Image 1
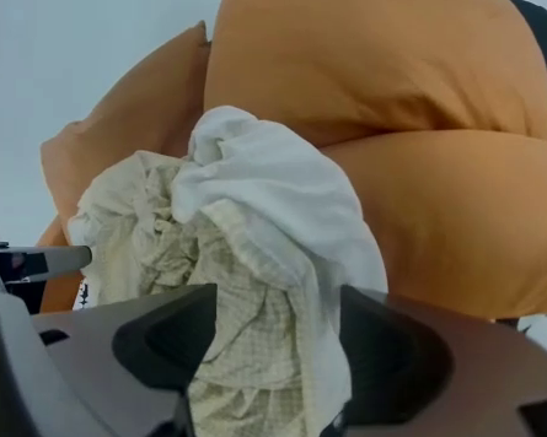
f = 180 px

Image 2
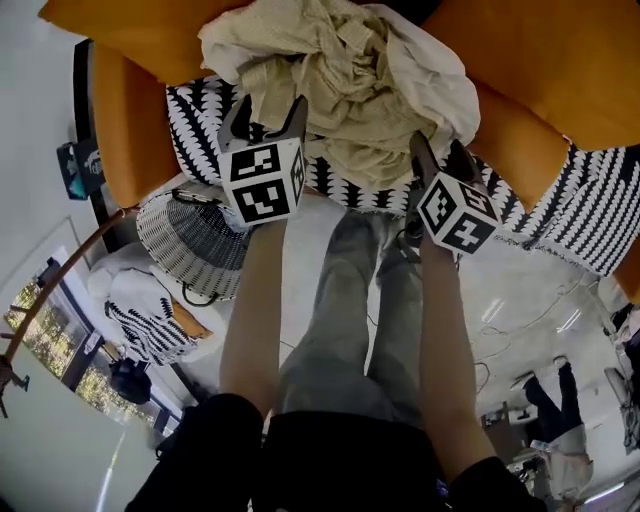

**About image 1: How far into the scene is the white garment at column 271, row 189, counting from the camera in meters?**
0.100 m or so.

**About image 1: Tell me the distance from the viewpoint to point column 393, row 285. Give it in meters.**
About 0.096 m from the camera.

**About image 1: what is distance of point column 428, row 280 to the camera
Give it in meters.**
Roughly 0.085 m from the viewpoint.

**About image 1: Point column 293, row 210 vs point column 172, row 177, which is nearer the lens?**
Point column 293, row 210 sits closer.

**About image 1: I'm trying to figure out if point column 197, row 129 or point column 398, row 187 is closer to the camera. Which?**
It looks like point column 398, row 187 is nearer.

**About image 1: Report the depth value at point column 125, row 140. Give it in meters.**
It's about 0.235 m away.

